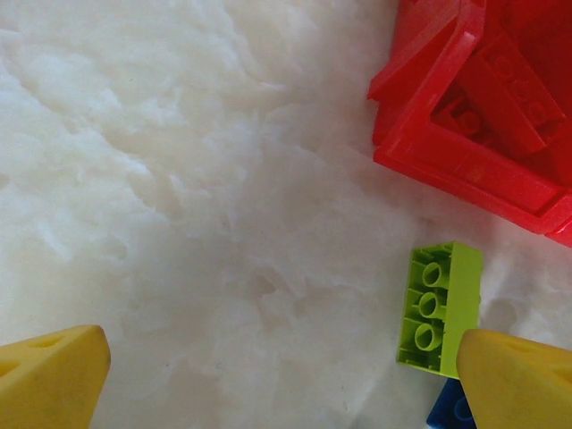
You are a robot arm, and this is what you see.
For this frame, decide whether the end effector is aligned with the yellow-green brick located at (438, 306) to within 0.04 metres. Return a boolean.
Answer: False
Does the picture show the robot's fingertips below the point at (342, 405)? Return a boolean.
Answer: False.
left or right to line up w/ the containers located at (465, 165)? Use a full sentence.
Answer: To reach the containers located at (465, 165), the hand has to go right.
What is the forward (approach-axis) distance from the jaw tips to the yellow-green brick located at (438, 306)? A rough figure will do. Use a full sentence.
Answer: Along the gripper's pointing direction, the yellow-green brick located at (438, 306) lies ahead of the fingertips by 3 inches.
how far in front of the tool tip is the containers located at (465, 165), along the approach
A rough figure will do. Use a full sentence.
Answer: The containers located at (465, 165) lies ahead of the gripper tips, along the gripper axis, by 4 inches.
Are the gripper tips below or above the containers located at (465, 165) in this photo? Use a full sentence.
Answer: The gripper tips appear below the containers located at (465, 165) in the photo.
